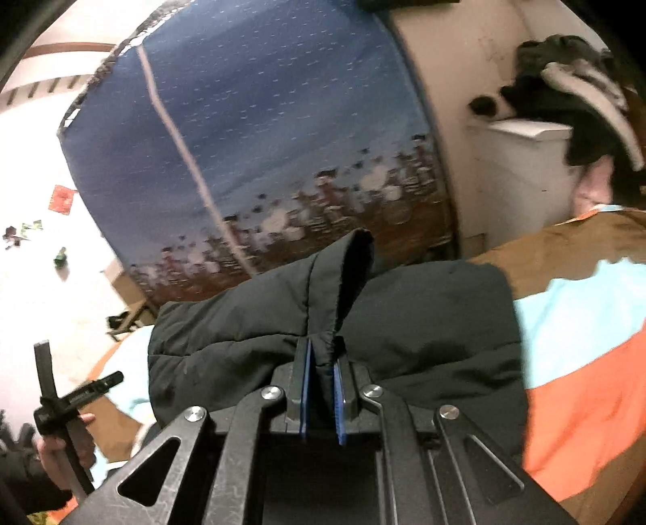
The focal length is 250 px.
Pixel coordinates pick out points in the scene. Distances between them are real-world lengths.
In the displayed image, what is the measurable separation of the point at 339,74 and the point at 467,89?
0.477m

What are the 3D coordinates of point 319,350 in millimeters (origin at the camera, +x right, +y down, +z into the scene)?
(0, 32, 108)

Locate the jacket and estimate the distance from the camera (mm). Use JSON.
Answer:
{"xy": [424, 323], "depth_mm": 240}

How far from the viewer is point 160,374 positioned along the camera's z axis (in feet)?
0.514

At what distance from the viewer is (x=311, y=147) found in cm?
70.1

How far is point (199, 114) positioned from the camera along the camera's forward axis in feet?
2.063

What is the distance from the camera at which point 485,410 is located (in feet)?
0.531

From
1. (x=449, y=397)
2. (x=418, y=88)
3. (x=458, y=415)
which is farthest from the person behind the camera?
(x=418, y=88)

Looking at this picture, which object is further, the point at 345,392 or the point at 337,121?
the point at 337,121

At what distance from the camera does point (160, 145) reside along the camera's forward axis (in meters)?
0.684

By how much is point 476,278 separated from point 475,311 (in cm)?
3.8

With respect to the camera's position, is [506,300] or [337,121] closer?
[506,300]

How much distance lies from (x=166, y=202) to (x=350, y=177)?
704mm

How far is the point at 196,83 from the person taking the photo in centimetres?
55.8

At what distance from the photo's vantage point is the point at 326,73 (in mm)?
574

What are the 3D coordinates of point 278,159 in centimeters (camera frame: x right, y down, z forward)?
(-13.3, -37.9, 72.0)

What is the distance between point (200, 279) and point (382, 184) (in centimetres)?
83.0

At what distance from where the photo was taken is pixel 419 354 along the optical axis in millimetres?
221

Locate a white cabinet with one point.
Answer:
[525, 170]
